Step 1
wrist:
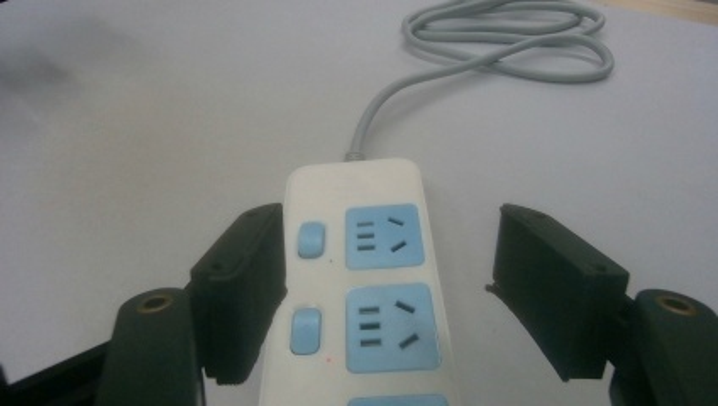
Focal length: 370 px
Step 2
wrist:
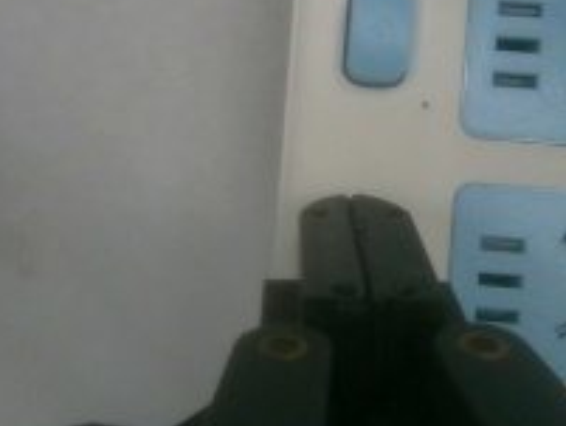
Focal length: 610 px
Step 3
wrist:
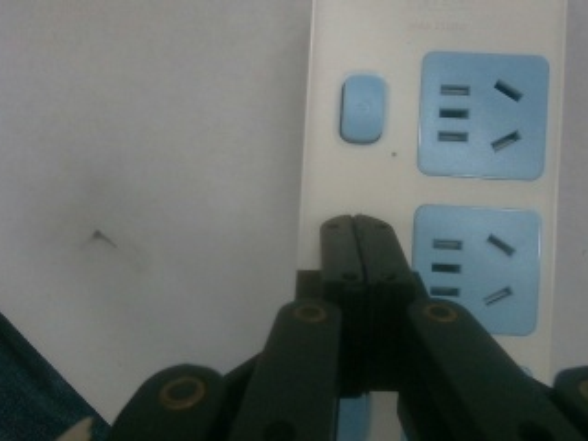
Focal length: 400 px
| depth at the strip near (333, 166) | 4.3 inches |
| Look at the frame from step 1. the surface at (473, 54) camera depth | 11.7 inches |
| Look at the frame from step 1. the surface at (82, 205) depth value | 9.2 inches |
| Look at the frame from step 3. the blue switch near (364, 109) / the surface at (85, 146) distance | 4.0 inches |
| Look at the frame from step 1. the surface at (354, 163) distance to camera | 7.8 inches |
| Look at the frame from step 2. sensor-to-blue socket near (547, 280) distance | 4.2 inches |
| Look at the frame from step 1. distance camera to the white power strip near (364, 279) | 6.0 inches |
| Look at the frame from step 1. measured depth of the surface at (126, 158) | 10.2 inches |
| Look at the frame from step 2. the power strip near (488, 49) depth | 4.2 inches |
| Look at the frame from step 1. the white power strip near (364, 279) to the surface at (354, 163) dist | 2.8 inches |
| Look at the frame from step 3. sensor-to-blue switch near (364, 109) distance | 4.2 inches |
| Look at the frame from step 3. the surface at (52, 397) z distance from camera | 6.0 inches |
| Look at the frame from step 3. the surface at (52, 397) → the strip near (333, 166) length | 5.3 inches |
